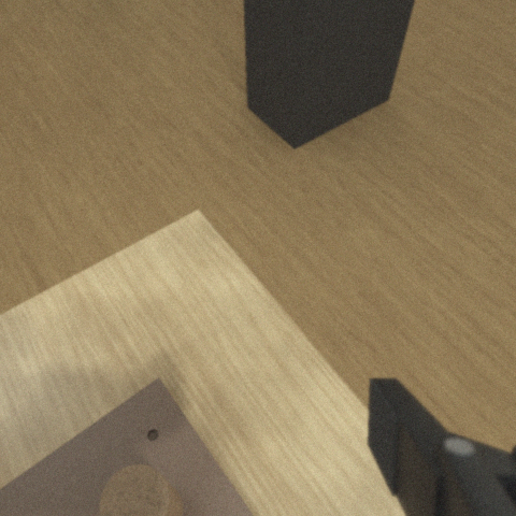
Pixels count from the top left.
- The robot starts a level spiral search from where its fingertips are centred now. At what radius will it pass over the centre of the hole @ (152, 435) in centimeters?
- 6.0 centimeters
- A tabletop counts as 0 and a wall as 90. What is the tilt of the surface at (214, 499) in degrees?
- 0 degrees
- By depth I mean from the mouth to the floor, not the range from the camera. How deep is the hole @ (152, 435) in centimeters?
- 0.5 centimeters
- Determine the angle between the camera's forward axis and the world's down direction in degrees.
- 35 degrees
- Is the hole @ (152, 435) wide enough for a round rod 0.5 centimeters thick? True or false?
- true
